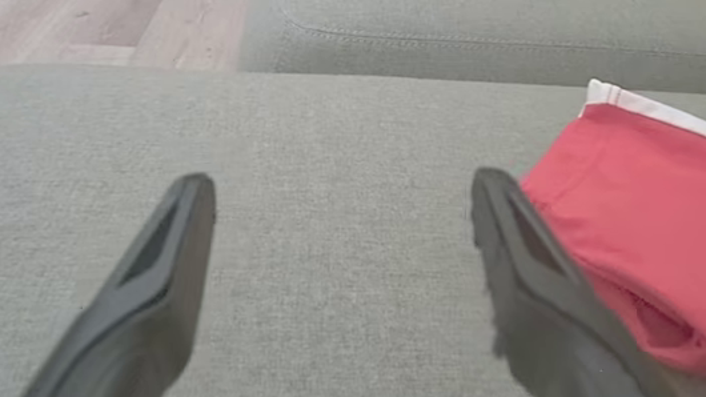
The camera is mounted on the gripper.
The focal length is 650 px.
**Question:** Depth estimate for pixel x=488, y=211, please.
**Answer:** 9.8 cm or so.

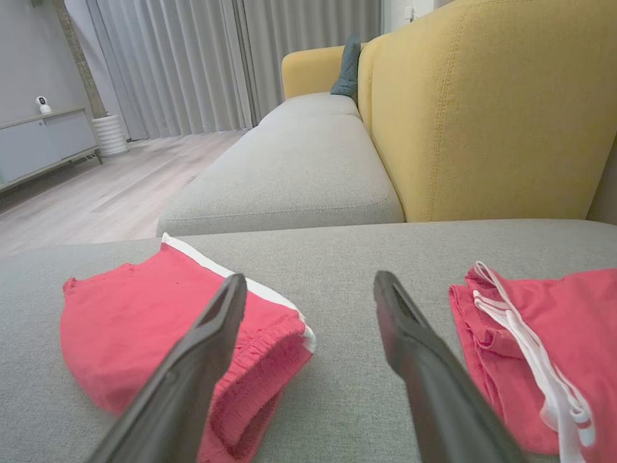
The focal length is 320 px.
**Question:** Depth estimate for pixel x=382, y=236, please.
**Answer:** 44.4 cm or so.

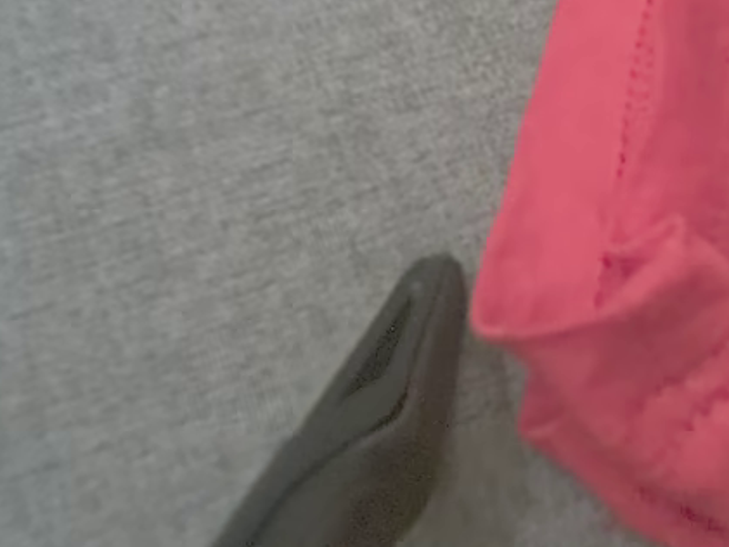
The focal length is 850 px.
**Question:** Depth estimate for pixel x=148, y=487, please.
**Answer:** 10.4 cm or so.

